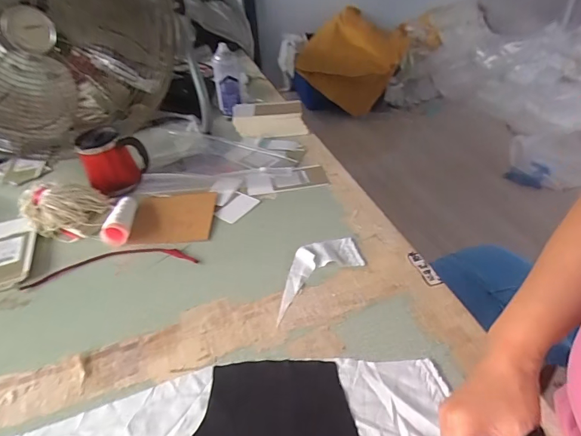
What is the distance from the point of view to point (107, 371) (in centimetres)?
48.5

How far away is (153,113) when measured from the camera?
972 mm

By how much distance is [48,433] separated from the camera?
429 mm

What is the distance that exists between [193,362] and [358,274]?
0.267 metres

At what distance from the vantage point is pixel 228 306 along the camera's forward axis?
557 mm

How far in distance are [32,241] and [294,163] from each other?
0.505m

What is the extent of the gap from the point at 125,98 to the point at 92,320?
0.588 metres

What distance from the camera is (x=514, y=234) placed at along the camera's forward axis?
6.268ft

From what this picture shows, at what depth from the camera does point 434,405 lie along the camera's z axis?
0.439 meters

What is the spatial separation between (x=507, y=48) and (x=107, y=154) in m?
2.412

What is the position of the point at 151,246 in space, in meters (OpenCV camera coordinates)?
(-0.233, 0.048, 0.652)

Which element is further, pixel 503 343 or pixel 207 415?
pixel 207 415

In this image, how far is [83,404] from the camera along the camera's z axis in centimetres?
45.5

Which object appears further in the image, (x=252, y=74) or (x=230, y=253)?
(x=252, y=74)

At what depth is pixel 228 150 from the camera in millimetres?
875

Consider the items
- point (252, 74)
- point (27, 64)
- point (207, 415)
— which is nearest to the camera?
point (207, 415)

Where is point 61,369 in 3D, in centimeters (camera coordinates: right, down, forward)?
(-28.6, 18.9, 48.5)

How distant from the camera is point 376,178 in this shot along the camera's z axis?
2374mm

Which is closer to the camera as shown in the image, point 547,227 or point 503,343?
point 503,343

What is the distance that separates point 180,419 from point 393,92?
2.310 meters

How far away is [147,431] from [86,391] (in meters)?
0.099

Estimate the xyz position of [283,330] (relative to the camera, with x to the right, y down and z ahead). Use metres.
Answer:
(-0.009, 0.151, 0.522)

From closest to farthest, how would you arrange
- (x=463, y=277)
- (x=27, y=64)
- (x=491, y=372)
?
(x=491, y=372), (x=27, y=64), (x=463, y=277)
